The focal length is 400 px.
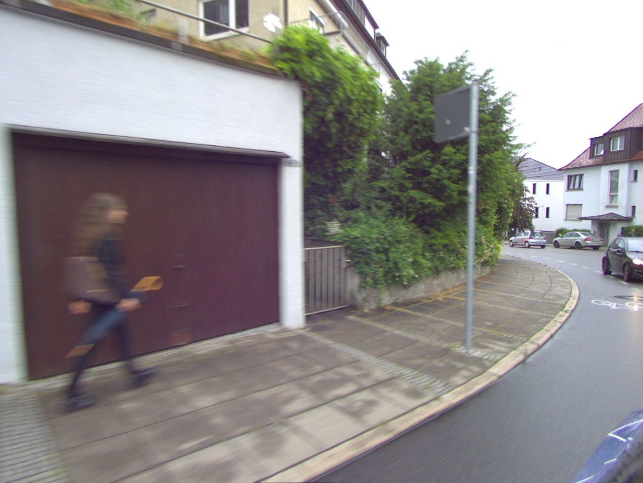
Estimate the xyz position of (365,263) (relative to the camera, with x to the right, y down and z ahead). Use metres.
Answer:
(0.73, 0.35, 6.61)

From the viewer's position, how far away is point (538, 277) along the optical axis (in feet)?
43.6

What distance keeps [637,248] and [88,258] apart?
55.8 ft

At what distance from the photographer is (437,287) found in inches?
357

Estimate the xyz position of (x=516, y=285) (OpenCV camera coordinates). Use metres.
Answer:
(5.18, 1.13, 10.92)

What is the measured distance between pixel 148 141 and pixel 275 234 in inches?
79.1

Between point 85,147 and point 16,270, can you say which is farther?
point 85,147

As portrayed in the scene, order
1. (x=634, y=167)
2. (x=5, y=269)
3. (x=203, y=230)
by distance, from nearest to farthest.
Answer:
(x=5, y=269) → (x=203, y=230) → (x=634, y=167)

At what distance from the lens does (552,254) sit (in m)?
26.6

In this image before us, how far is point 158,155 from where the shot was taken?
14.0 feet

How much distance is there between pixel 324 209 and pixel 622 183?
132 feet

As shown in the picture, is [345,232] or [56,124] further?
[345,232]

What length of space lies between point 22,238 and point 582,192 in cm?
4882

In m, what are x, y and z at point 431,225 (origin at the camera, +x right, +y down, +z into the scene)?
(2.38, -0.34, 8.77)

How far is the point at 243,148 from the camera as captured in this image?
4.81 meters

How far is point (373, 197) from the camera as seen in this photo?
28.1 feet

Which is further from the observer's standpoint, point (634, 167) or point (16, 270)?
point (634, 167)

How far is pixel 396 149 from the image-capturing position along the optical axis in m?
8.16

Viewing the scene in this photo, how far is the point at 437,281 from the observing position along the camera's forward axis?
9.05 metres

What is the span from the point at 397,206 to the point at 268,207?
384cm

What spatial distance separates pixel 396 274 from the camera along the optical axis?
7.20m

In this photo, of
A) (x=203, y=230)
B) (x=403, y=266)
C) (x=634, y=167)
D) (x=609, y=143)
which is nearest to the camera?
(x=203, y=230)

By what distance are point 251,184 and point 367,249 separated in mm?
2302
